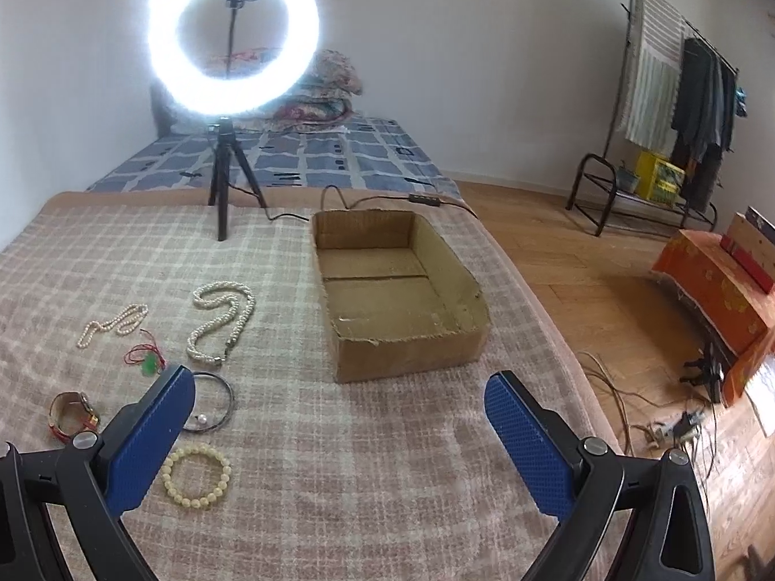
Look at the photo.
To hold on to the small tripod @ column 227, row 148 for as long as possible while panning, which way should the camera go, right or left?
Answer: left
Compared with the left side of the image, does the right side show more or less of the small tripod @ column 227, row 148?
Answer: less
